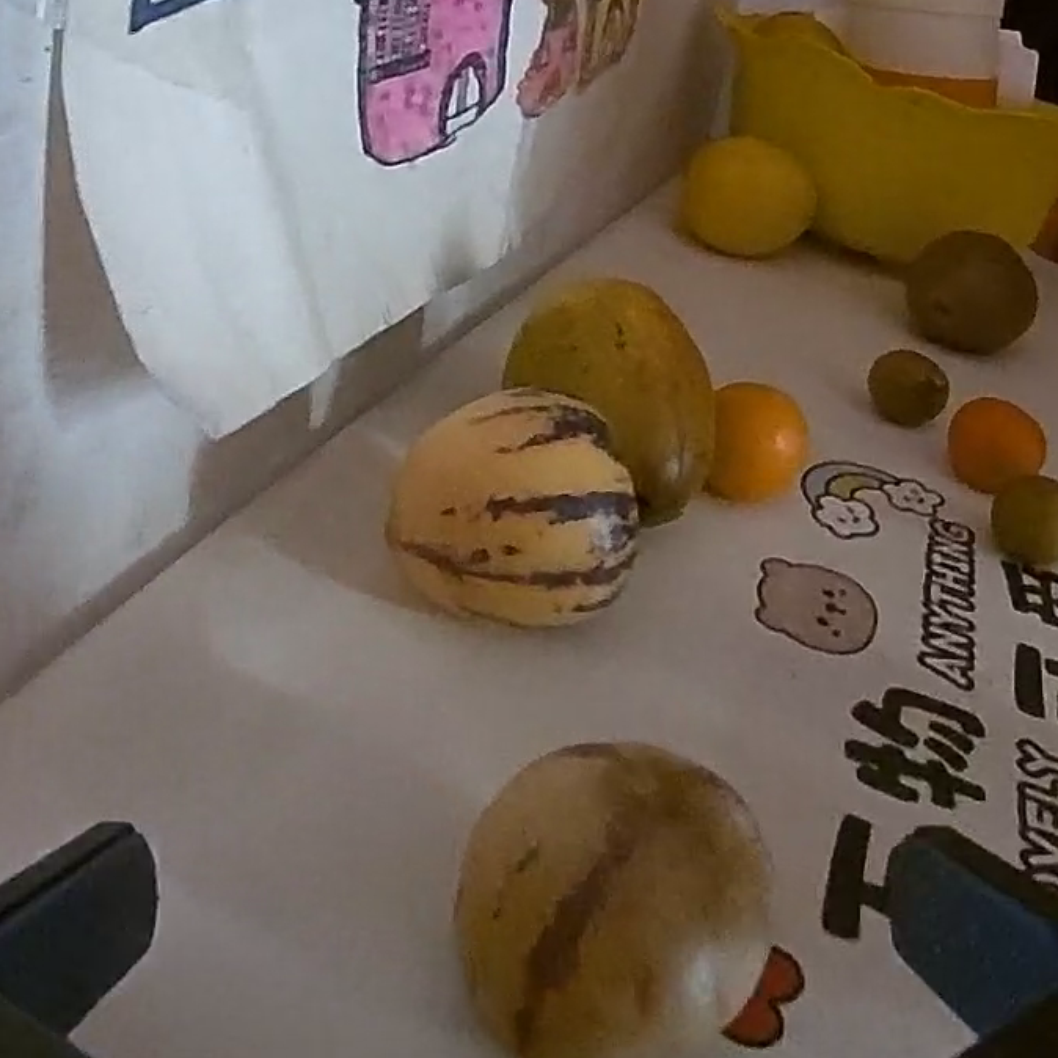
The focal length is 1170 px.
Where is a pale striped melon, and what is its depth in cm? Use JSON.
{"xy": [612, 911], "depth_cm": 14.8}
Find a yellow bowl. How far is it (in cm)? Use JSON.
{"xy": [887, 159], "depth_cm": 49.5}
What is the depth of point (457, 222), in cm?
31.5
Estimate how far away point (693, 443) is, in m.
0.286
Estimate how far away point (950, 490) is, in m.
0.359
